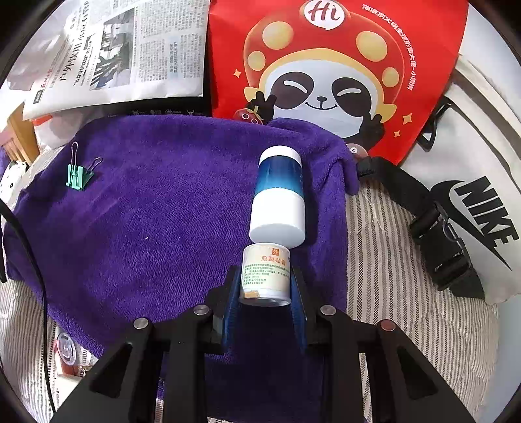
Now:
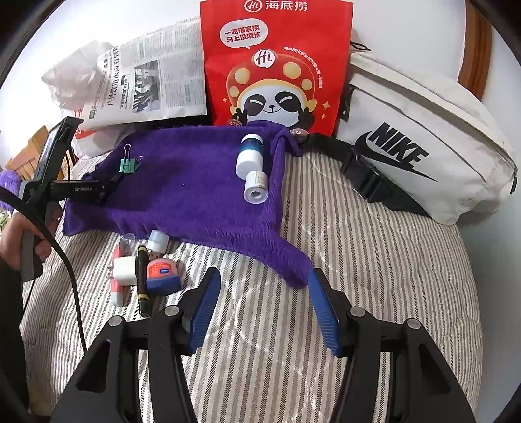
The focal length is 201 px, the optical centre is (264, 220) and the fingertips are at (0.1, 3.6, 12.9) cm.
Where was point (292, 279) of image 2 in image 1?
out of view
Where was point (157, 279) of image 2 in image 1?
out of view
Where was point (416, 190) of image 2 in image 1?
[483, 270]
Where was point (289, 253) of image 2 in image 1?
out of view
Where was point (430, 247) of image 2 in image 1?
[477, 345]
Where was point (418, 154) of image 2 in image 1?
[509, 235]
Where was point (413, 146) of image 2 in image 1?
[507, 222]
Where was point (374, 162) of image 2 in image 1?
[457, 229]
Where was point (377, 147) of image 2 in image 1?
[463, 206]
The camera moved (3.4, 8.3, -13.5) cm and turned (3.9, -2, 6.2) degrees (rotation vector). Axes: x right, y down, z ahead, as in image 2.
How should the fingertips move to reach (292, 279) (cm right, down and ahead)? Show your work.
Same point in image 1: out of view, so can't triangulate
Estimated depth ≈ 18.2 cm
Right of the camera ≈ 2.6 cm
Down from the camera ≈ 5.5 cm
Offset = (right, down, depth) - fingertips = (2.6, 5.5, 18.2) - (0.1, 3.6, 12.9) = (2.5, 1.9, 5.3) cm
Between the fingers? no
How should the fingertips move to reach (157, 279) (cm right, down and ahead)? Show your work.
Same point in image 1: out of view, so can't triangulate
Estimated depth ≈ 17.0 cm
Right of the camera ≈ -10.5 cm
Down from the camera ≈ 5.7 cm
Offset = (right, down, depth) - fingertips = (-10.5, 5.7, 17.0) - (0.1, 3.6, 12.9) = (-10.6, 2.1, 4.1) cm
Between the fingers? no
